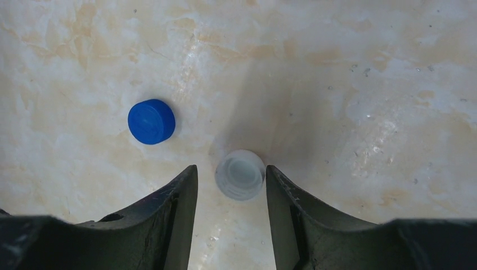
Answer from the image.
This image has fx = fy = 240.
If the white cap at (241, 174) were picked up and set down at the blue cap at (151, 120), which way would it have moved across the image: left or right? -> left
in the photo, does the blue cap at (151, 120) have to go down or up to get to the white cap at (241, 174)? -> down
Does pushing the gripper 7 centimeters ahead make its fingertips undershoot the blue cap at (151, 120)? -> no
